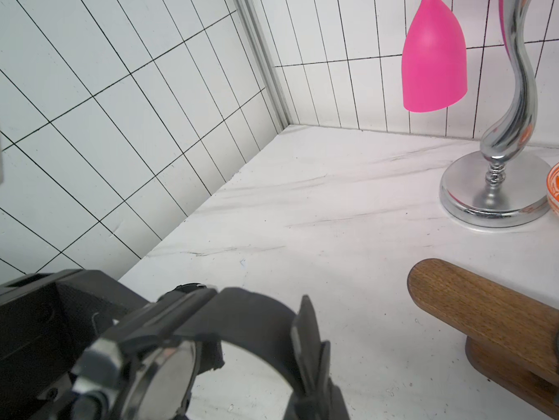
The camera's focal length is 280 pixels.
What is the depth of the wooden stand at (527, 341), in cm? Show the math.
Physical size: about 8.3 cm
Edges: (501, 385), (550, 306)
Size in pixels = sqrt((550 - 501)^2 + (385 - 306)^2) = 93 px
Depth = focal length * physical size / size in pixels = 280 * 8.3 / 93 = 25.0 cm
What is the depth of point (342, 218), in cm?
49.3
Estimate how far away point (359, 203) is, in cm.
50.1
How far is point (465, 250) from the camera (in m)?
0.379
